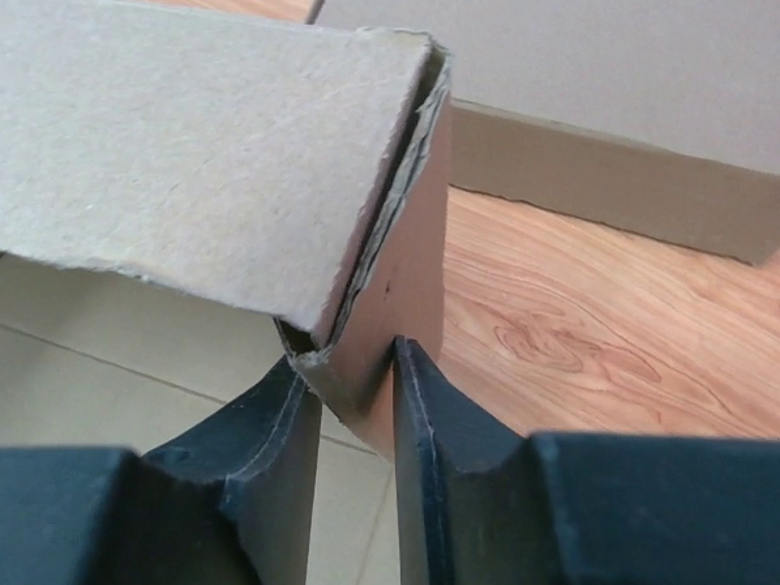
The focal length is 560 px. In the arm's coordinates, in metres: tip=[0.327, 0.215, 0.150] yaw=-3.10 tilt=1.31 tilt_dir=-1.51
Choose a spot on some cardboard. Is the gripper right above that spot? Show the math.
Cardboard: pixel (196, 152)
Spot straight below the gripper: (332, 354)
Error right in the image ≈ -0.018 m
Error up in the image ≈ 0.017 m
Image right, in the arm's axes = (cos(yaw), sin(yaw)) = (cos(-3.10), sin(-3.10)) = (-0.999, -0.042)
Image up, in the arm's axes = (-sin(yaw), cos(yaw)) = (0.042, -0.999)
Move = error right × image right + error up × image up = -0.018 × (-0.999, -0.042) + 0.017 × (0.042, -0.999) = (0.019, -0.016) m
New position = tip + move = (0.327, 0.215) + (0.019, -0.016) = (0.346, 0.199) m
Length of the move = √(0.019² + (-0.016)²) = 0.025 m
Lined up (within 0.02 m)? 0.025 ≥ 0.02, so no
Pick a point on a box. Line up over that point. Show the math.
Box: pixel (658, 90)
Spot straight below the gripper: (332, 354)
Error right in the image ≈ 0.144 m
Error up in the image ≈ 0.146 m
Image right, in the arm's axes = (cos(yaw), sin(yaw)) = (cos(-3.10), sin(-3.10)) = (-0.999, -0.042)
Image up, in the arm's axes = (-sin(yaw), cos(yaw)) = (0.042, -0.999)
Move = error right × image right + error up × image up = 0.144 × (-0.999, -0.042) + 0.146 × (0.042, -0.999) = (-0.138, -0.152) m
New position = tip + move = (0.327, 0.215) + (-0.138, -0.152) = (0.189, 0.063) m
Length of the move = √((-0.138)² + (-0.152)²) = 0.205 m
Lined up to begin with (within 0.02 m)? 0.205 ≥ 0.02, so no
